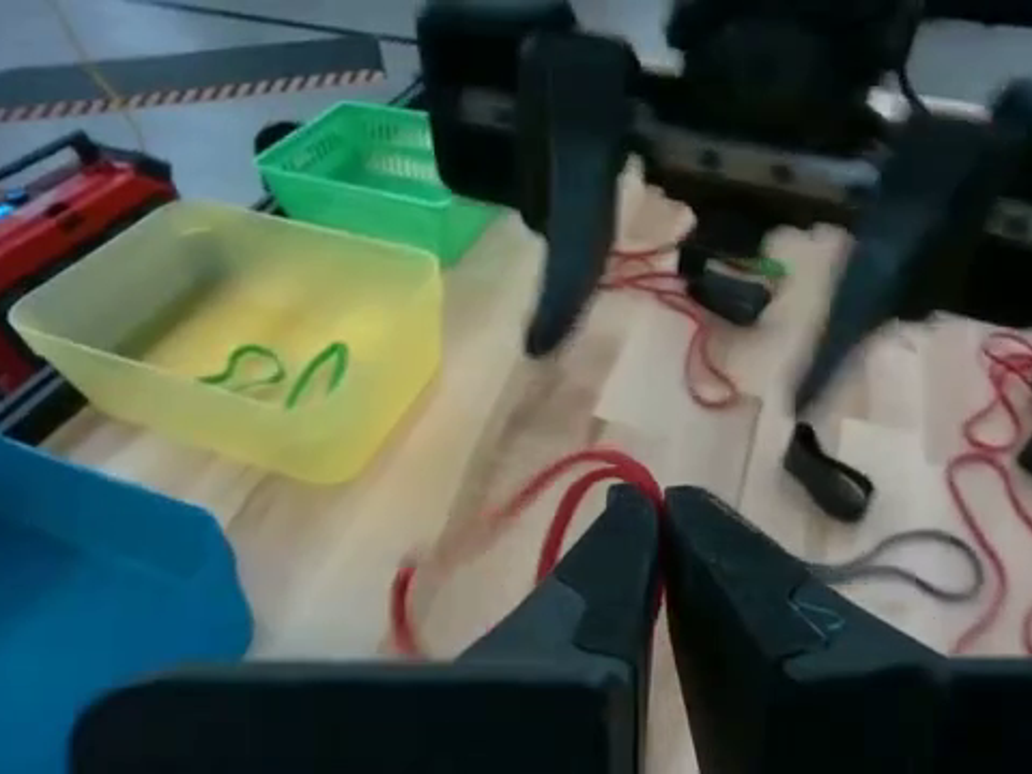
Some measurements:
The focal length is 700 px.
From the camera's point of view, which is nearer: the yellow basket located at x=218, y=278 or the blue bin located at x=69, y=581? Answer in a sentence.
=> From the camera's viewpoint, the closer of the yellow basket located at x=218, y=278 and the blue bin located at x=69, y=581 is the blue bin.
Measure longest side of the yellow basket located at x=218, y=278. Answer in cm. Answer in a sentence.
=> At its longest, the yellow basket located at x=218, y=278 measures roughly 19.9 cm.
